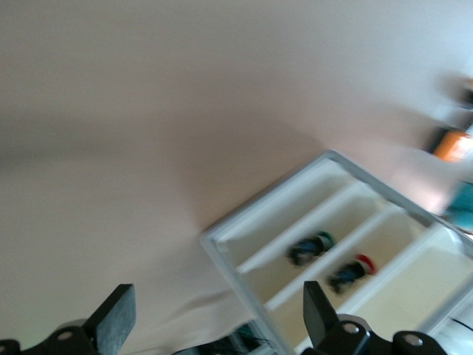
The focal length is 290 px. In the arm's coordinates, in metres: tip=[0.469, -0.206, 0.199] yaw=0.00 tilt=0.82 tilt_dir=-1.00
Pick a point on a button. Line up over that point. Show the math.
Button: pixel (352, 272)
Going straight down, the gripper lands at: (126, 123)
Error right in the image ≈ 0.251 m
Error up in the image ≈ -0.280 m
Image right, in the arm's axes = (cos(yaw), sin(yaw)) = (cos(0.00), sin(0.00)) = (1.000, 0.000)
Image up, in the arm's axes = (-sin(yaw), cos(yaw)) = (0.000, 1.000)
Move = error right * image right + error up * image up = 0.251 * (1.000, 0.000) + (-0.280) * (0.000, 1.000) = (0.251, -0.280) m
Goal = tip + move = (0.469, -0.206) + (0.251, -0.280) = (0.720, -0.486) m
Length of the move = sqrt(0.251^2 + (-0.280)^2) = 0.376 m
Lined up to begin with (within 0.02 m)? 0.376 >= 0.02, so no
